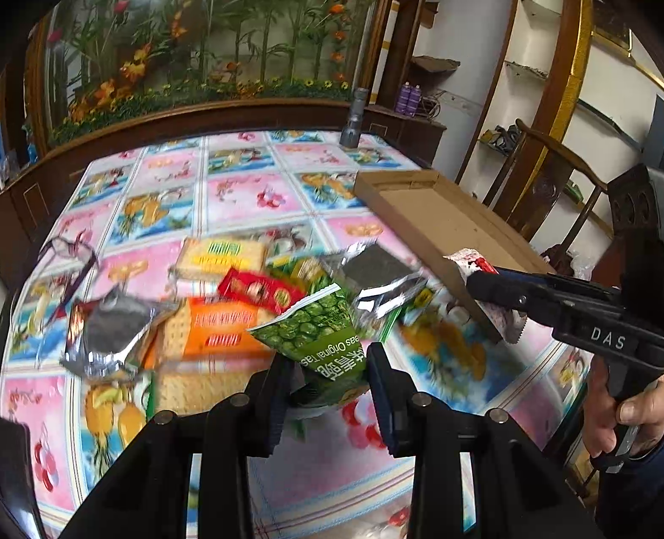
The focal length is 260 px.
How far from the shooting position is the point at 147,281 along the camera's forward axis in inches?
8.58

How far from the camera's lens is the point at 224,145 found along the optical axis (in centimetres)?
48.6

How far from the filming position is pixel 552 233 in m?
0.949

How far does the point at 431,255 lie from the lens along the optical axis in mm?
285

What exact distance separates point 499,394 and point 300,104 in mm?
1428

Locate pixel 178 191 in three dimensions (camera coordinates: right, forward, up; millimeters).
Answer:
(-237, 342, 124)

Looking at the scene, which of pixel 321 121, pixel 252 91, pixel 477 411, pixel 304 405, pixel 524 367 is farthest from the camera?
pixel 321 121

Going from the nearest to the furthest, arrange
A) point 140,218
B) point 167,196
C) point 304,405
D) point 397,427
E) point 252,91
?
point 397,427
point 304,405
point 140,218
point 167,196
point 252,91

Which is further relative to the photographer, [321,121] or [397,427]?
[321,121]

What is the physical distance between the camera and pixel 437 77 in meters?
1.367

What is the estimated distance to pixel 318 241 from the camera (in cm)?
30.2

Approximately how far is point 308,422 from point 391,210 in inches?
10.46

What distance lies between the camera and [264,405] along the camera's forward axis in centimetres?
7.5

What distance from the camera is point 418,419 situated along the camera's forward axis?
70mm

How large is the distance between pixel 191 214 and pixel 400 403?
33.0 centimetres

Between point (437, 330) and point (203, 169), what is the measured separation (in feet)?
1.447

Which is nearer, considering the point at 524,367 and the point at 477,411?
the point at 477,411

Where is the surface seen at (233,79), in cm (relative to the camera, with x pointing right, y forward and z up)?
(-48.3, 97.1, 94.9)

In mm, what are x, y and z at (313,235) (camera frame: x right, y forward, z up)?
(-22, 309, 41)

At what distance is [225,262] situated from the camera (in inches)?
9.05

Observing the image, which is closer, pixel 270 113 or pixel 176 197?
pixel 176 197

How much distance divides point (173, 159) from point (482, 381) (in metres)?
0.606

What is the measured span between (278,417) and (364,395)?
11.8 centimetres
